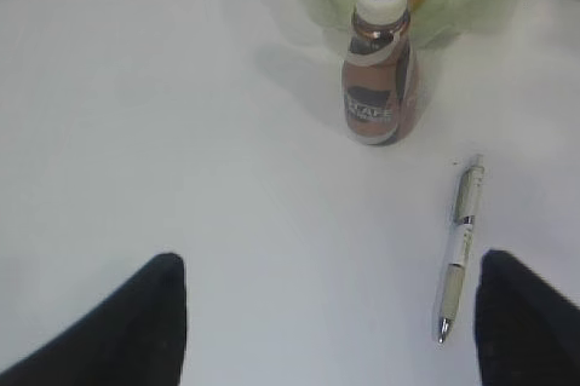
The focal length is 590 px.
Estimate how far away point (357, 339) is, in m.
0.419
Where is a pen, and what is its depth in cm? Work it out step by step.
Position in the image: (467, 200)
Opposite edges: (441, 343), (474, 157)
Span in pixels = √((474 − 441)² + (343 − 157)²) = 189 px
Real span ≈ 14.6 cm
Distance = focal length × real span ÷ span in pixels = 590 × 14.6 ÷ 189 = 45.6 cm
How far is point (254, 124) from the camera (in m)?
0.509
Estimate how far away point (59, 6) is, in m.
0.592
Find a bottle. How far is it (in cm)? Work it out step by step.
Position in the image: (379, 67)
Opposite edges: (346, 57), (414, 57)
Span in pixels = 414 − 346 = 68 px
Real span ≈ 4.6 cm
Distance = focal length × real span ÷ span in pixels = 590 × 4.6 ÷ 68 = 39.9 cm
